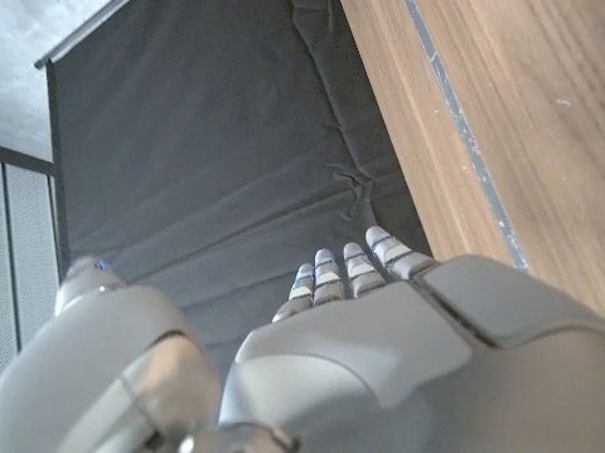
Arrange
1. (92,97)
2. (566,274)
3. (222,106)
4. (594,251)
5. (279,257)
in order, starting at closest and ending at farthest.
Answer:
(594,251), (566,274), (279,257), (222,106), (92,97)

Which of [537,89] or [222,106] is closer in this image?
[537,89]

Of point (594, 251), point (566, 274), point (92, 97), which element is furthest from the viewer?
point (92, 97)

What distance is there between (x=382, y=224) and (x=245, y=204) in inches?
11.08

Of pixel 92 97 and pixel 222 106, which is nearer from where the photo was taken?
pixel 222 106

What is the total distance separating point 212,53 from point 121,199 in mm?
407

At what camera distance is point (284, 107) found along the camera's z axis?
617 mm

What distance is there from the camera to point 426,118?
34.6 cm

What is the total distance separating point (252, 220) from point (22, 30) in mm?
1005

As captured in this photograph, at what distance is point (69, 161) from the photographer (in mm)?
749

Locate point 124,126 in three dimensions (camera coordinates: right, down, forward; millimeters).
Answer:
(-481, -246, 723)

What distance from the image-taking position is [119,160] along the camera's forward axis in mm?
705

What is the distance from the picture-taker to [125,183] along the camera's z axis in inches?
27.04

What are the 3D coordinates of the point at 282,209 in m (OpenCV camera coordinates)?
(-0.043, -0.031, 0.574)

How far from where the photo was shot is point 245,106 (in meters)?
0.642

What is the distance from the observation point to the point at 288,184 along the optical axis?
582 mm

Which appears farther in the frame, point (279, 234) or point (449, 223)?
point (279, 234)

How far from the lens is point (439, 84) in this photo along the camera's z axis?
0.942 ft

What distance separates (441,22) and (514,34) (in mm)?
90

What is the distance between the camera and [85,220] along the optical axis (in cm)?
69.6

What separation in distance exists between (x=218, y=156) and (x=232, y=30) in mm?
300

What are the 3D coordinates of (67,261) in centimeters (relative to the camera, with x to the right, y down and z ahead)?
(-61.8, 8.4, 68.7)

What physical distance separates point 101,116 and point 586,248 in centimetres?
97.3
